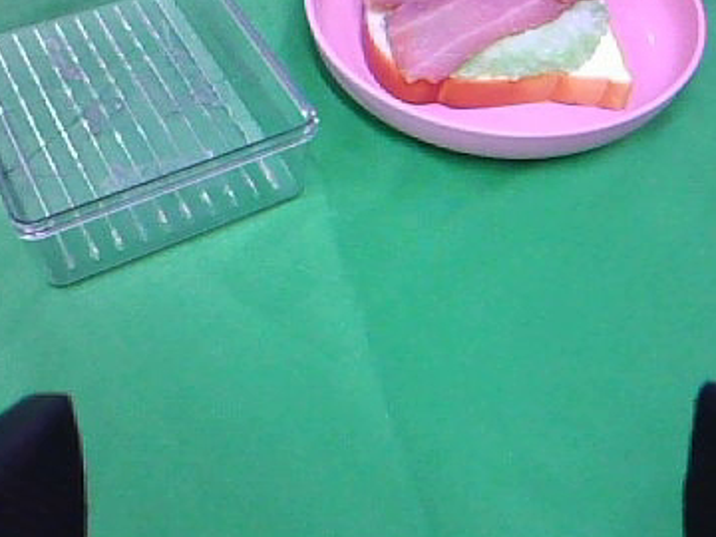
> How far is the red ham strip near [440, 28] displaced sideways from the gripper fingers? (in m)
Right: 0.036 m
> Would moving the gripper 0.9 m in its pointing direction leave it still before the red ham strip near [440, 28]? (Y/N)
N
